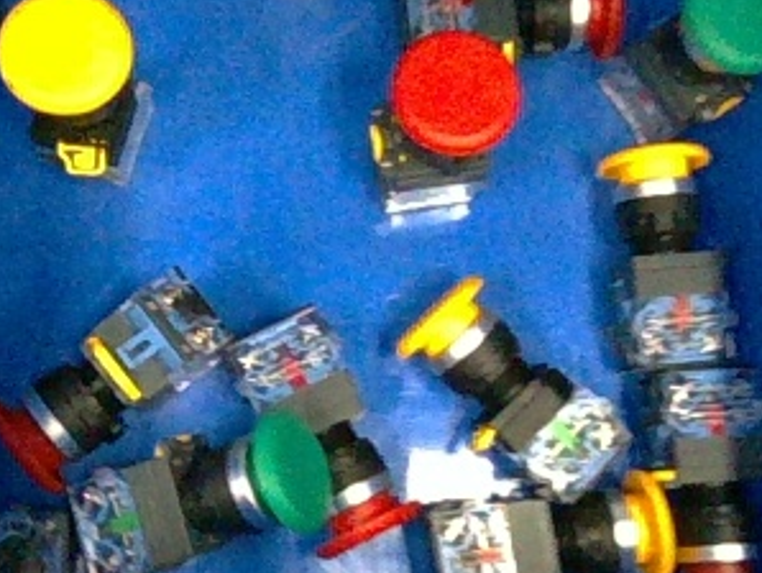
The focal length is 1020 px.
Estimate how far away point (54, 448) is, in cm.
32.3
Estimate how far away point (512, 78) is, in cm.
29.9
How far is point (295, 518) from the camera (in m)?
0.296
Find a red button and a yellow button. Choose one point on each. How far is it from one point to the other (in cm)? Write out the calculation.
Red button: at (458, 93), depth ≈ 29.7 cm
Yellow button: at (65, 47), depth ≈ 29.2 cm
Difference across the image ≈ 11.4 cm
Depth difference = 29.7 - 29.2 = 0.5 cm
Total distance = √(difference across the image² + depth difference²) = √(11.4² + 0.5²) = 11.4 cm
